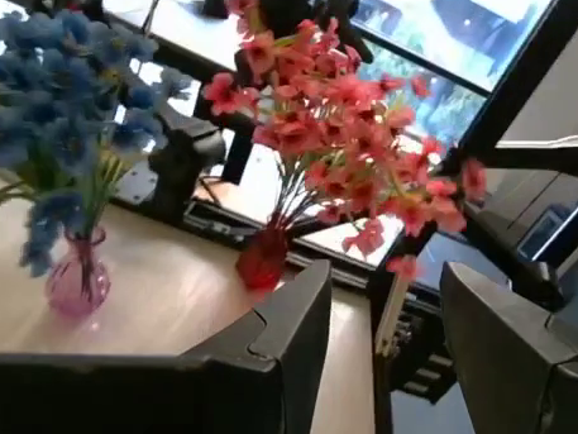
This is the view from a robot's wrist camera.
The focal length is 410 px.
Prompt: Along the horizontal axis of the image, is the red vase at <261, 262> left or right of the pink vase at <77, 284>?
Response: Right

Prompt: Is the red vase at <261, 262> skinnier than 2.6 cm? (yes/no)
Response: No

